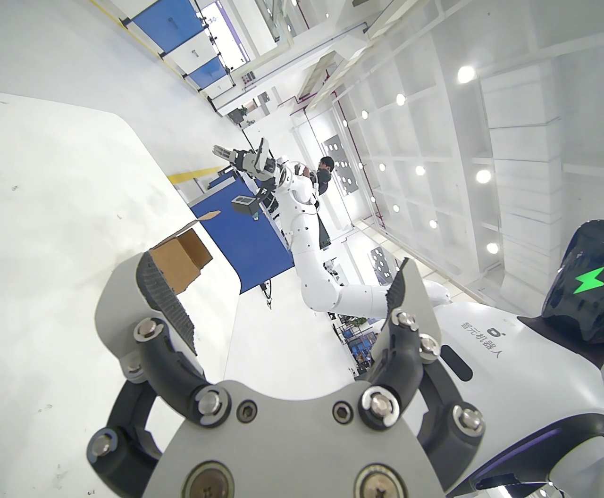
- Does point (217, 355) or point (322, 118) sit farther from the camera?
[a] point (322, 118)
[b] point (217, 355)
- [a]
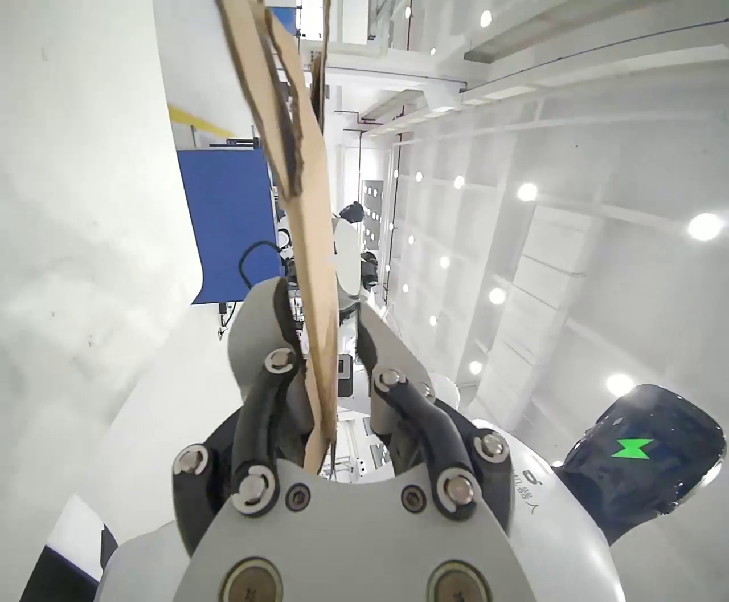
- Does point (152, 116) or point (639, 174) sit farther from the camera?
[a] point (152, 116)
[b] point (639, 174)
- [b]
